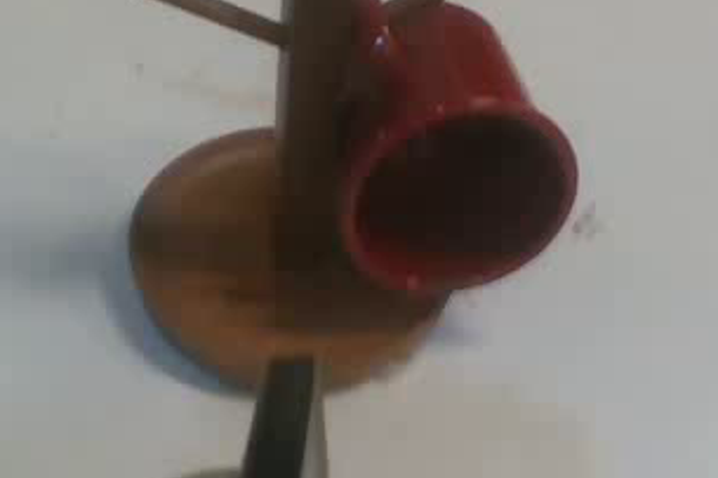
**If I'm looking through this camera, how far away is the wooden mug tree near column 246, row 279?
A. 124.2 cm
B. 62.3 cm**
B. 62.3 cm

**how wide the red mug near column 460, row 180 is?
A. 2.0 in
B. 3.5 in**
B. 3.5 in

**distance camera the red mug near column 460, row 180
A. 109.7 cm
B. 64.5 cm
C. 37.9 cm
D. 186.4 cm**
B. 64.5 cm

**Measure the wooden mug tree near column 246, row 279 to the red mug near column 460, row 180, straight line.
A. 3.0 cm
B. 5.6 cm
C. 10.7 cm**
C. 10.7 cm

